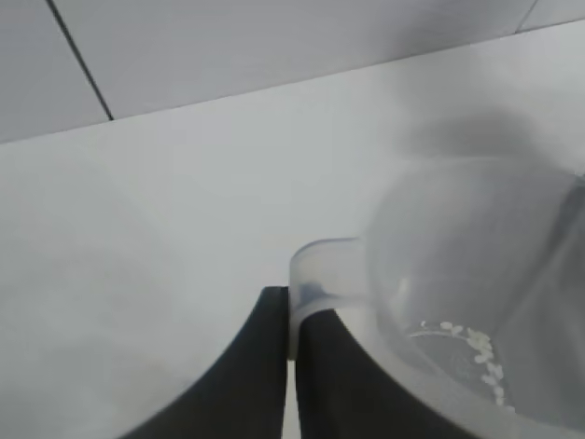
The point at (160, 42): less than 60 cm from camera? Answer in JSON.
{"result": true}

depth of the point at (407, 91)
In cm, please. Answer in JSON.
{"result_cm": 43}

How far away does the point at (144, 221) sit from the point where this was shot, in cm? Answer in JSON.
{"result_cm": 35}

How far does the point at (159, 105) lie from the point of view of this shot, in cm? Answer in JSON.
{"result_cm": 39}

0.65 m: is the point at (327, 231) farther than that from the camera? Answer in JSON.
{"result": false}

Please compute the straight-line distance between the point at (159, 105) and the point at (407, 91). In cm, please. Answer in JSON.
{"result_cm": 22}

